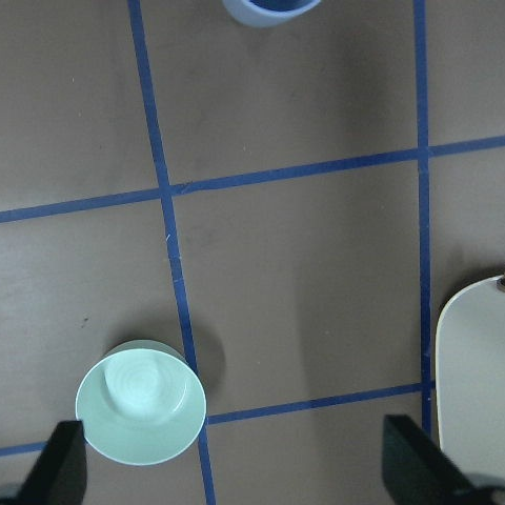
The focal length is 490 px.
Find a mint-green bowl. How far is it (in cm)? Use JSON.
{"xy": [140, 399], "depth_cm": 48.8}
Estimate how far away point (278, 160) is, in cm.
43.4
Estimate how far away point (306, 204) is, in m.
0.446
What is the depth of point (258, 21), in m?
0.341
